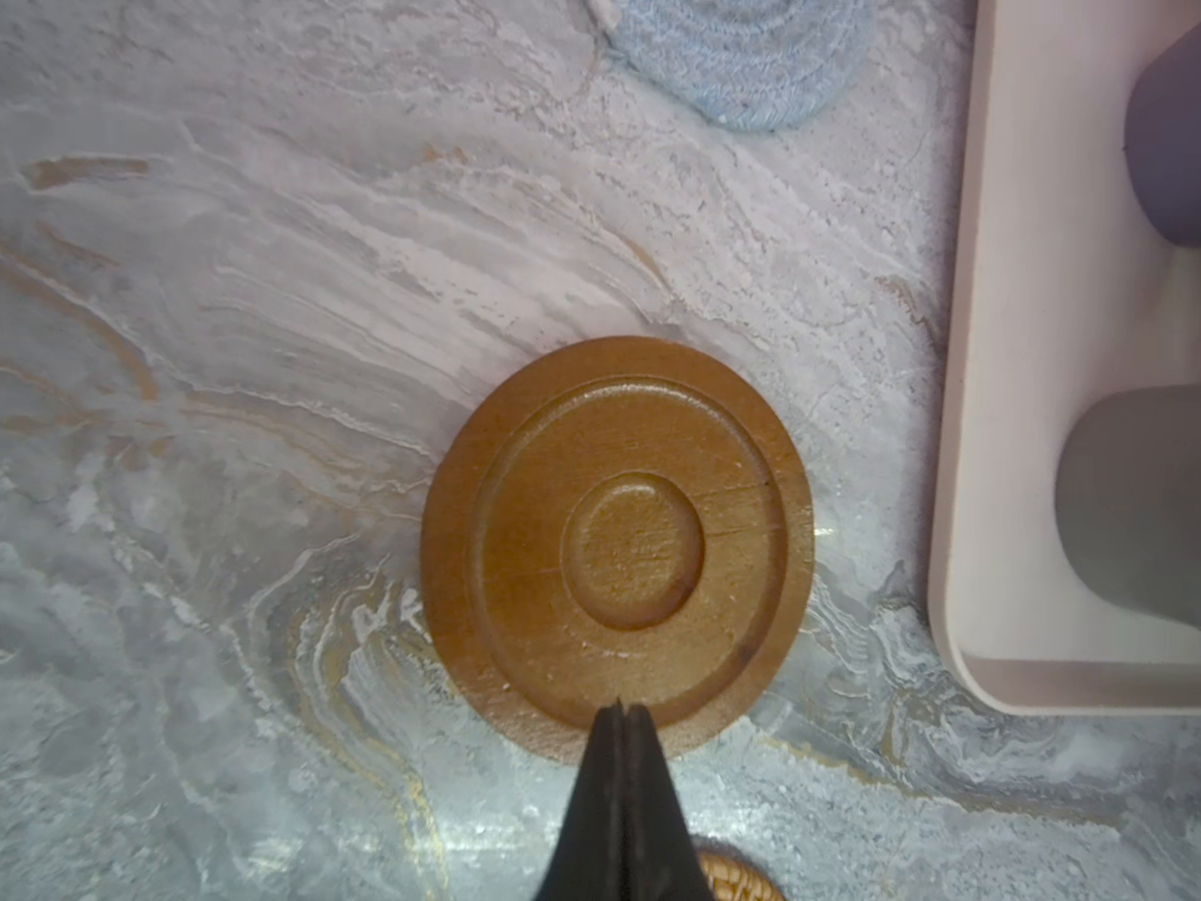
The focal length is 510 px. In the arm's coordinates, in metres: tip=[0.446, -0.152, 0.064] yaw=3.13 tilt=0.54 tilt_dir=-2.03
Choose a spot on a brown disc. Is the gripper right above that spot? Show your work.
Brown disc: pixel (618, 555)
Going straight down, the gripper lands at: (579, 647)
Error right in the image ≈ 0.011 m
Error up in the image ≈ 0.022 m
Image right, in the arm's axes = (cos(yaw), sin(yaw)) = (cos(3.13), sin(3.13)) = (-1.000, 0.012)
Image up, in the arm's axes = (-sin(yaw), cos(yaw)) = (-0.012, -1.000)
Move = error right × image right + error up × image up = 0.011 × (-1.000, 0.012) + 0.022 × (-0.012, -1.000) = (-0.011, -0.022) m
Target = tip + move = (0.446, -0.152) + (-0.011, -0.022) = (0.435, -0.174) m
Distance to move = √((-0.011)² + (-0.022)²) = 0.025 m
Lined up (within 0.02 m)? 0.025 ≥ 0.02, so no
